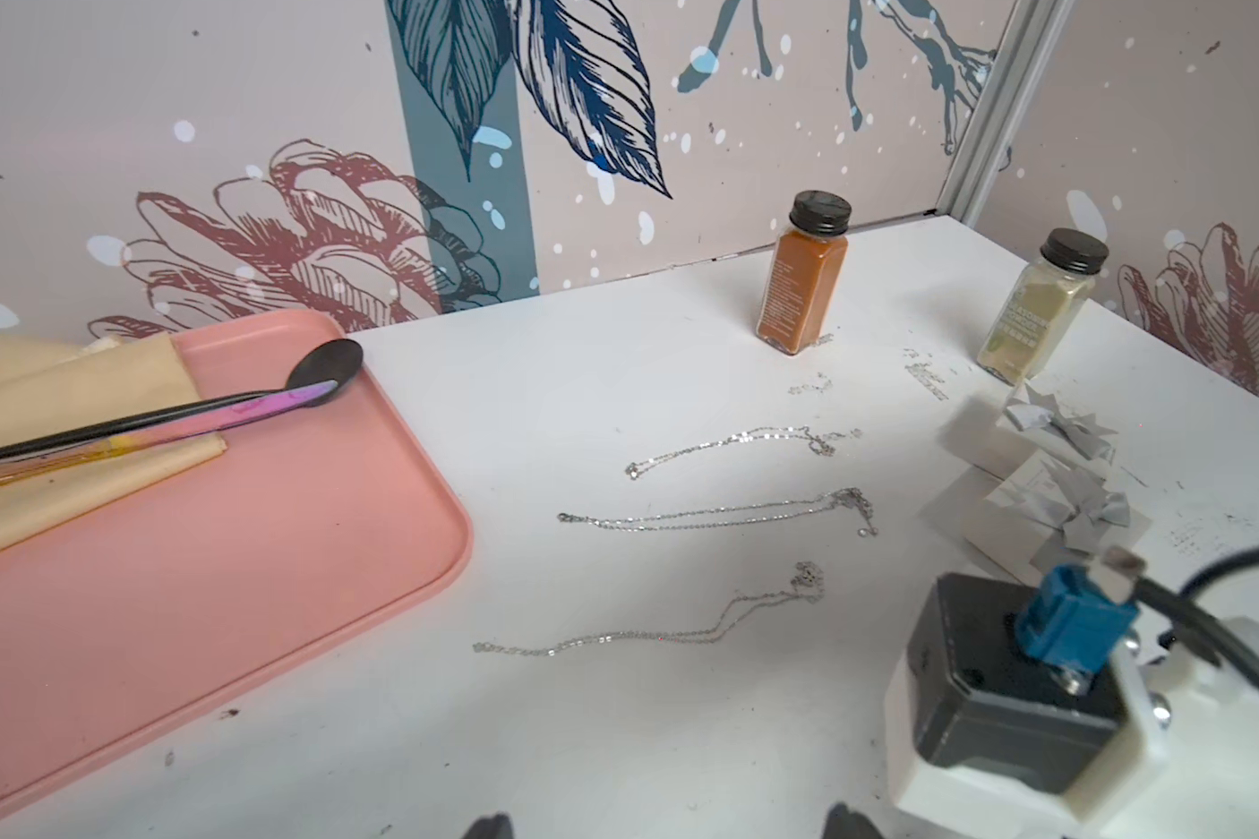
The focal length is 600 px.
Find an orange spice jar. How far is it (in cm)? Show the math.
Position in the image: (809, 246)
Endpoints: (773, 261), (835, 281)
Apparent size = sqrt((835 - 773)**2 + (281 - 261)**2) = 65 px
True size ~ 4.9 cm
Depth = focal length * true size / apparent size = 600 * 4.9 / 65 = 45.2 cm
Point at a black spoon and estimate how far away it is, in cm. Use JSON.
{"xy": [332, 362], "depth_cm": 39.0}
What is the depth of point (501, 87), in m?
0.437
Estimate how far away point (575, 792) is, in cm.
25.5
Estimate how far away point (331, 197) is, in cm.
41.7
